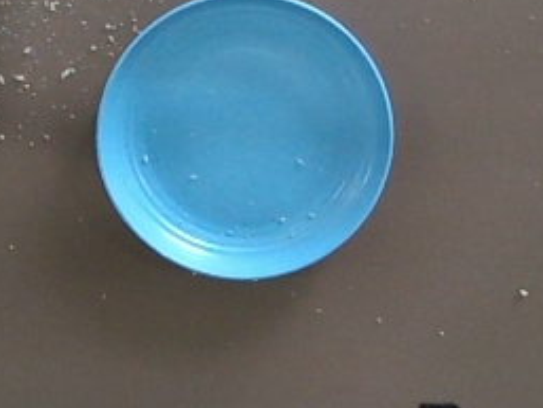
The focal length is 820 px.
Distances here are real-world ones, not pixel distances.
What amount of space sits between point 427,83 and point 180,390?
0.290 meters

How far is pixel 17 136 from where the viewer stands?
1.833 ft

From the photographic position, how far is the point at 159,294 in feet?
1.981

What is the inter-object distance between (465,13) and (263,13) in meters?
0.139

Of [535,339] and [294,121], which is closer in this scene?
[294,121]

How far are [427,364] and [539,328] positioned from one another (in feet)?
0.285

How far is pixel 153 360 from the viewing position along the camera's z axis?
621 mm

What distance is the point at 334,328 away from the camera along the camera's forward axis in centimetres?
62.1

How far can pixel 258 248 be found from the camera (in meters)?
0.583

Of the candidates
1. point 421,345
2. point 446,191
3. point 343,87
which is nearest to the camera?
point 343,87

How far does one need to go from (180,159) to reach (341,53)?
0.433 ft

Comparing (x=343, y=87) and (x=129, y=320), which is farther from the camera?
(x=129, y=320)

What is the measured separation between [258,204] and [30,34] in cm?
19.5

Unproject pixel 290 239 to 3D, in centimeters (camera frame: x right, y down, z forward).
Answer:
(1.3, 2.4, 58.3)

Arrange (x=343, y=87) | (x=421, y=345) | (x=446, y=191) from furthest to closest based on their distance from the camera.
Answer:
1. (x=421, y=345)
2. (x=446, y=191)
3. (x=343, y=87)

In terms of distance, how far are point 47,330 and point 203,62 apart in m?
0.232

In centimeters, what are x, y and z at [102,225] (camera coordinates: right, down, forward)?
(-12.1, 1.4, 58.4)

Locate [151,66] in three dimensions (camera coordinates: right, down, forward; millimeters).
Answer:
(-80, -92, 536)

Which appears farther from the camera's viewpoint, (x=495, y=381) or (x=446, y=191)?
(x=495, y=381)

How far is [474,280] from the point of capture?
61.5cm

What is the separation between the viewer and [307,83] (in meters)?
0.551

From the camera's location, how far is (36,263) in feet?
1.936

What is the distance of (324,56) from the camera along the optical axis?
54.1 centimetres
